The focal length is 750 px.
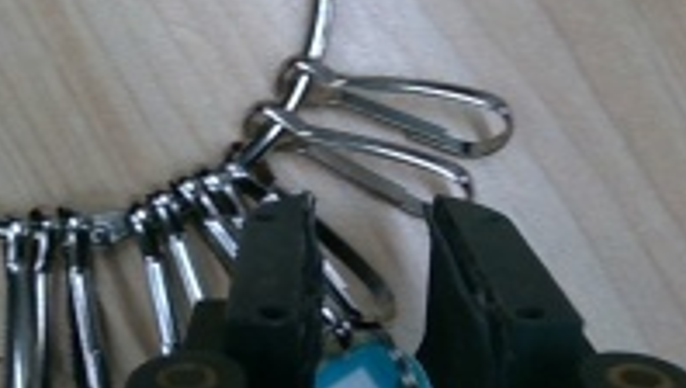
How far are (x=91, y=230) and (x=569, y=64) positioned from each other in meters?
0.086

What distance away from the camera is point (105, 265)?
4.82 inches

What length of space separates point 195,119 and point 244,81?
1.0 cm

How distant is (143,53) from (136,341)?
4.8 centimetres

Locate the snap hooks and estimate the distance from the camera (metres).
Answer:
[337,240], 0.127 metres

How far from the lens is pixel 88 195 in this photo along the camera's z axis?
0.403 feet

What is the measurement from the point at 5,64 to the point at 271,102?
0.044 metres

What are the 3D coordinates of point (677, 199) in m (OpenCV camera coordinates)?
(0.058, 0.001, 0.134)

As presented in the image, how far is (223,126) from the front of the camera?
126 millimetres

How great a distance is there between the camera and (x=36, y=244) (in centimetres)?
11.9

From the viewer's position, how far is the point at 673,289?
5.28 inches

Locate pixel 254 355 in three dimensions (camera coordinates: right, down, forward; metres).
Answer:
(-0.009, 0.016, 0.074)

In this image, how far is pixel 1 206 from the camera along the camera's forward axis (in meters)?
0.121

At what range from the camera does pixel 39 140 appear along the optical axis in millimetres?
122

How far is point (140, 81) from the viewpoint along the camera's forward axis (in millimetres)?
124
